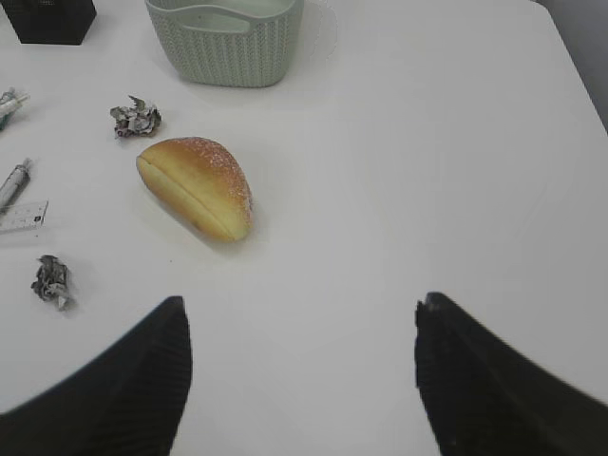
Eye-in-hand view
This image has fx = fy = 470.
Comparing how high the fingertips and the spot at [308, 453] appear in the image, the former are higher.
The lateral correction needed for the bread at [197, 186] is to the left.
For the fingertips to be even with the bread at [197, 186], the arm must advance 0.239m.
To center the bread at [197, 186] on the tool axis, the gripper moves 0.077m left and 0.059m down.
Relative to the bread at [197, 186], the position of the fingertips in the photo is lower.
